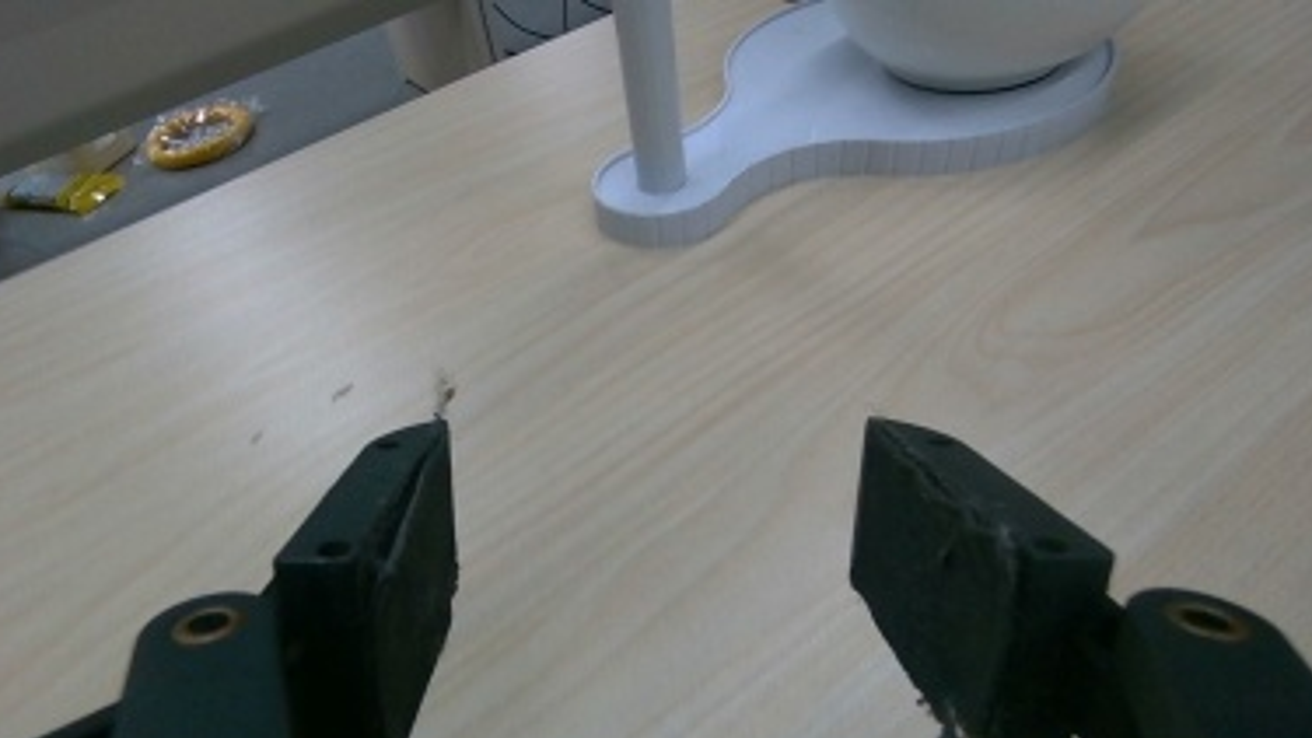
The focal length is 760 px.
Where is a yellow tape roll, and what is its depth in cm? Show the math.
Location: (204, 134)
Opposite edges: (143, 150), (252, 123)
Apparent span = √((252 - 143)² + (150 - 123)²) = 112 px
True span ≈ 27.5 cm
Depth = focal length × true span / apparent span = 760 × 27.5 / 112 = 186.6 cm
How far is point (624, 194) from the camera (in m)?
0.32
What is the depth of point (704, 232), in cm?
30.8
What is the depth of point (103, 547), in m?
0.24
